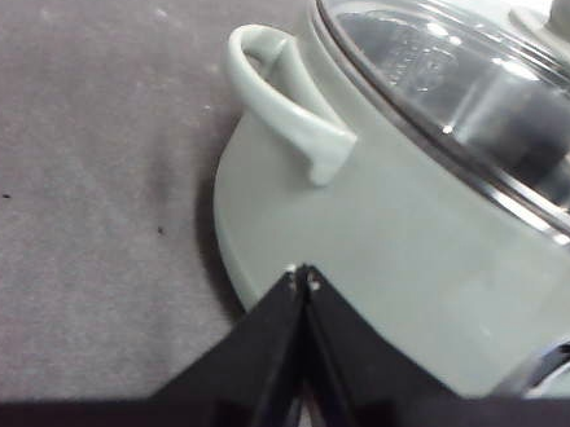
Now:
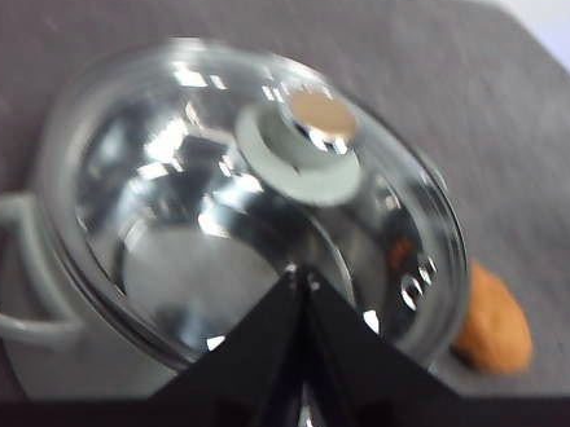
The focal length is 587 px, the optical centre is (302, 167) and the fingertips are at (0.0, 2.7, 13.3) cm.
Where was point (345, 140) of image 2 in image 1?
out of view
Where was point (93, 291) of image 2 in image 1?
[376, 89]
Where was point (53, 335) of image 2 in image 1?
[325, 141]
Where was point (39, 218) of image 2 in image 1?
[312, 39]
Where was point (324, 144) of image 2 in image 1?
out of view
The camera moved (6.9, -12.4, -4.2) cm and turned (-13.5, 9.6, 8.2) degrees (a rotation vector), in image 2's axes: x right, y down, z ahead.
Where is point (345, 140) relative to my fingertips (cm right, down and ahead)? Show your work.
Same point in image 1: out of view, so can't triangulate
Estimated depth: about 28.2 cm
Right of the camera = (x - centre x) * depth / focal length = (345 - 302) * 28.2 / 587 = 2.1 cm
Down from the camera = (y - centre y) * depth / focal length = (140 - 167) * 28.2 / 587 = -1.3 cm
From the fingertips = (right, down, depth) - fingertips = (2.1, -1.3, 28.2) - (0.0, 2.7, 13.3) = (2.1, -4.0, 14.9) cm
Would closing now pinch that exact spot? no
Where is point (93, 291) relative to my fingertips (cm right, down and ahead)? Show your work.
Same point in image 1: (376, 89)
Lens distortion: small
With the camera's turn undone = (376, 89) rotated by (13.5, -9.6, -8.2) degrees = (256, -61)
Disparity in y = -61 - 291 = -352 px
Pixels from centre = -61 - 167 = -228 px
Depth = (focal length * move down - pixels from centre * move ahead) / disparity = (587 * (-12.4) - (-228) * (-4.2)) / (-352) = (-7278.8 - 957.6) / (-352) = -8236.4 / (-352) = 23.4 cm
Right of the camera = (x - centre x) * depth / focal length = (93 - 302) * 23.4 / 587 = -8.3 cm
Down from the camera = (y - centre y) * depth / focal length = (291 - 167) * 23.4 / 587 = 4.9 cm
From the fingertips = (right, down, depth) - fingertips = (-8.3, 4.9, 23.4) - (0.0, 2.7, 13.3) = (-8.3, 2.2, 10.1) cm
Would closing now pinch that exact spot? no
